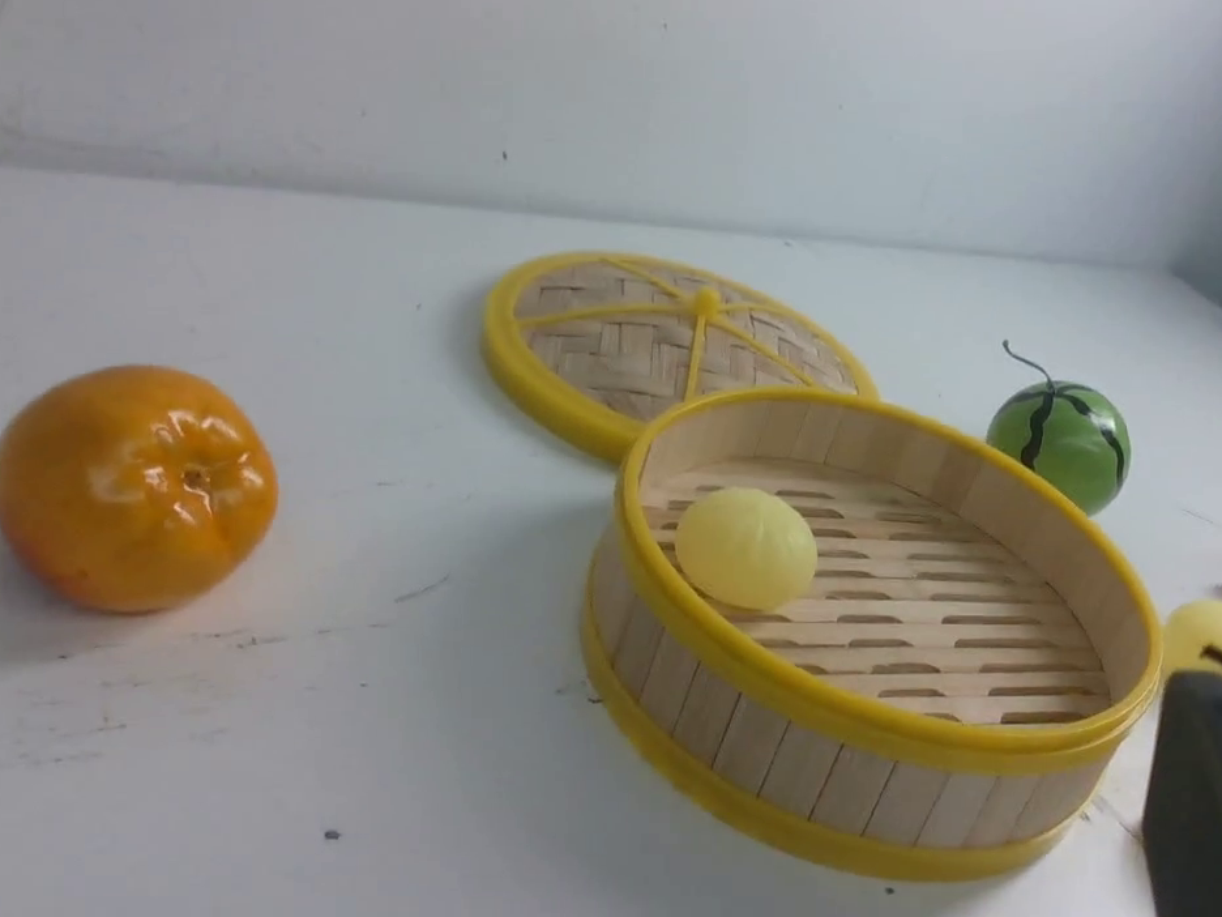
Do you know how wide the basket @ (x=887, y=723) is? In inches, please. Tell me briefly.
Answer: Width-wise, the basket @ (x=887, y=723) comes in at 7.6in.
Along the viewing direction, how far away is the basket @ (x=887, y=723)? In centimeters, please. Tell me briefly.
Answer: From where the picture was taken, the basket @ (x=887, y=723) is about 36.5cm away.
